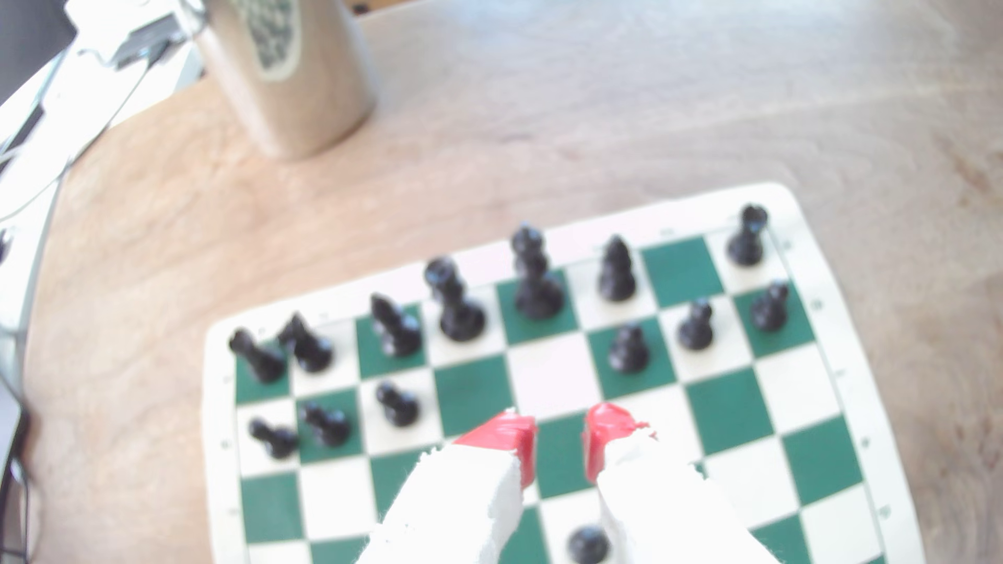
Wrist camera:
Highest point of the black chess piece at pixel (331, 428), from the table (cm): 2.7
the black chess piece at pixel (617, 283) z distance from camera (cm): 30.2
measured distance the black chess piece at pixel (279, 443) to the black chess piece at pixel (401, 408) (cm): 6.6
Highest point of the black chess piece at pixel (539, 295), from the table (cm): 5.4
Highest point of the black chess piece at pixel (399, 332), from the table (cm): 4.1
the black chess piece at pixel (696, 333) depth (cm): 29.0
